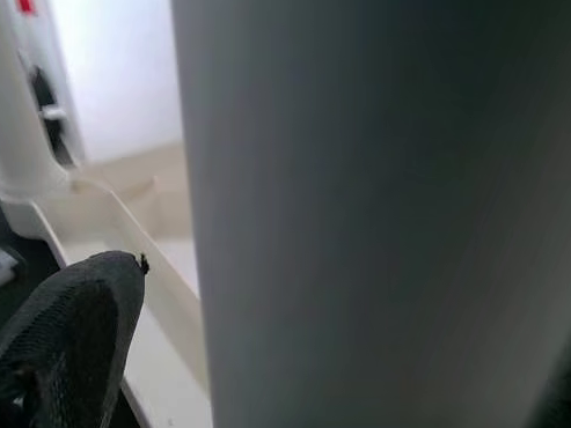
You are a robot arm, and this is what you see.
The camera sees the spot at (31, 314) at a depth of 6.8 centimetres.
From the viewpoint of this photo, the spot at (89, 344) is 7.3 centimetres away.
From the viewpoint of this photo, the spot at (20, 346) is 6.3 centimetres away.
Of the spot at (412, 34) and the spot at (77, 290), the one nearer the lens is the spot at (412, 34).
